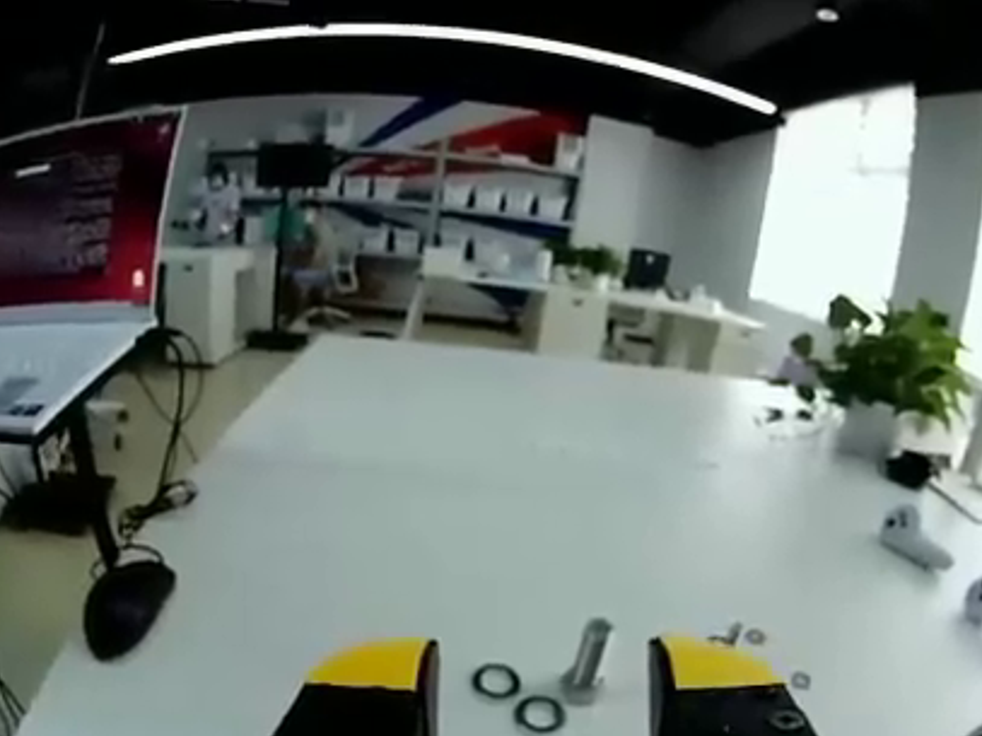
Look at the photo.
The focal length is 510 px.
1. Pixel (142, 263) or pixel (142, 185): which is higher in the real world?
pixel (142, 185)
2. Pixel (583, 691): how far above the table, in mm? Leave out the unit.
0
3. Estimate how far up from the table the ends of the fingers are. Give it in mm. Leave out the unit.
217
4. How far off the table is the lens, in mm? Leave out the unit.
308
